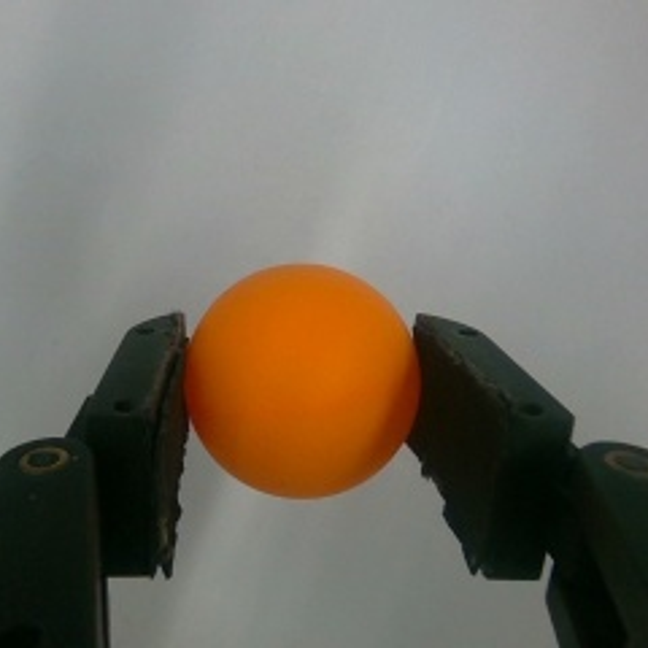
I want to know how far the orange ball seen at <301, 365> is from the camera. I'd estimate 78 mm.
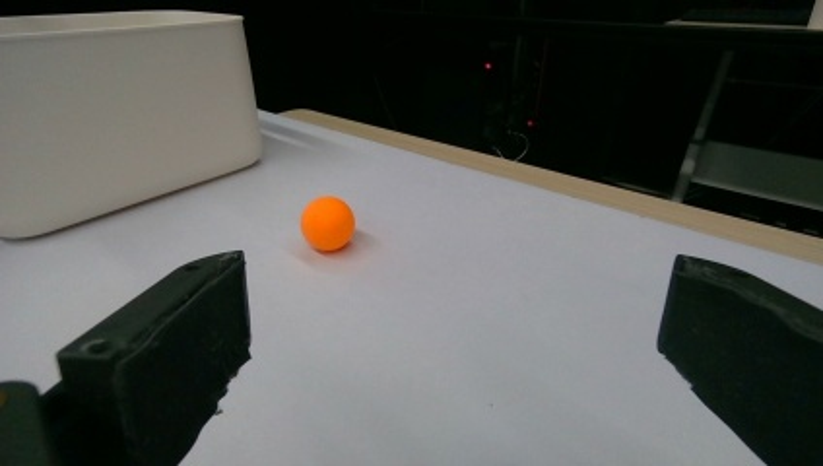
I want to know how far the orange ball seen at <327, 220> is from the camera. I'd estimate 299 mm.
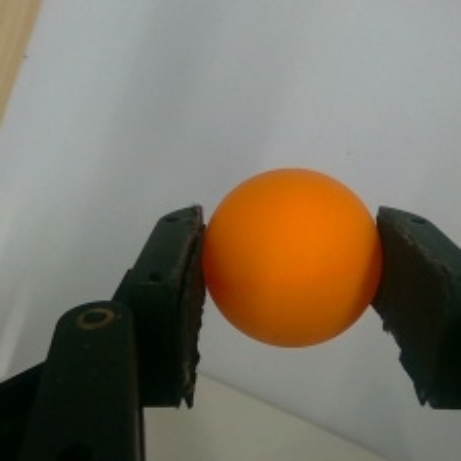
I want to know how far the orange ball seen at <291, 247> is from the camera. I'd estimate 78 mm.
